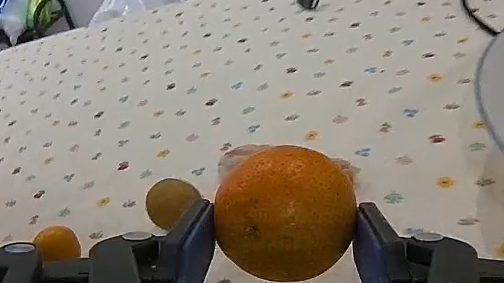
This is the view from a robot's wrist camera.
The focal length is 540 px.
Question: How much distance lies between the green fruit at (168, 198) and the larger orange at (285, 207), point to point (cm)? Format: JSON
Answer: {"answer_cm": 13.1}

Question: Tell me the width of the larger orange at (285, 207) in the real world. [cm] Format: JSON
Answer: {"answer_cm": 3.4}

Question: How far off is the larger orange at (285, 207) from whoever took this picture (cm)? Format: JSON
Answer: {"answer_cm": 12.2}

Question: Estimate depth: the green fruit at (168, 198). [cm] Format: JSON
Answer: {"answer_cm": 24.0}

